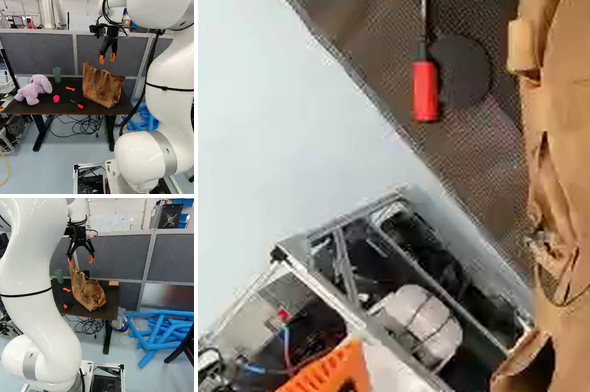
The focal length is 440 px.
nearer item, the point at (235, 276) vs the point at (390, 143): point at (390, 143)
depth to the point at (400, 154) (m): 1.30
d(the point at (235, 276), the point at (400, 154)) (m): 0.69
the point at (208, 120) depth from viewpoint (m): 1.51
